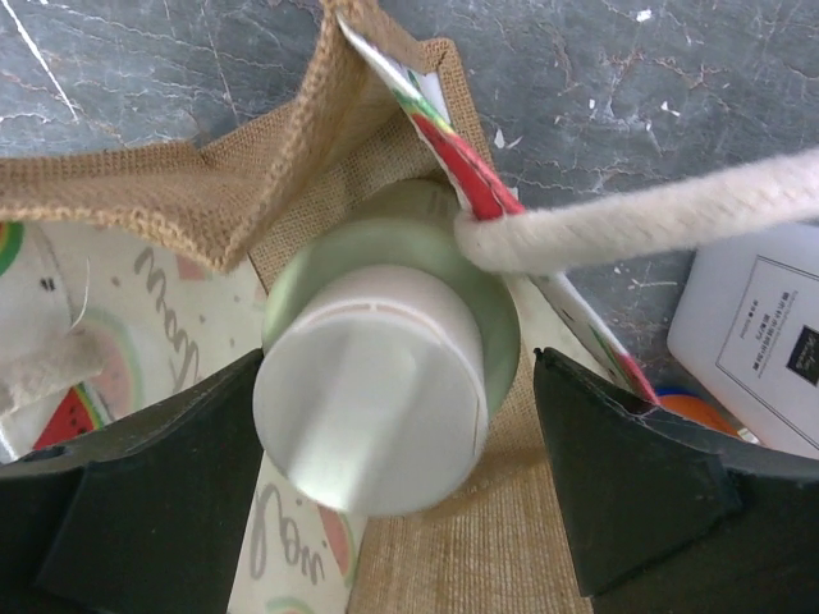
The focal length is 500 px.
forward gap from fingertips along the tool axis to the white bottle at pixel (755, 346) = 2 centimetres
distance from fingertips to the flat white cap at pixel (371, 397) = 5 centimetres
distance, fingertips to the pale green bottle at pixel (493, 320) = 4 centimetres
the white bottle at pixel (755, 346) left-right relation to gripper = right
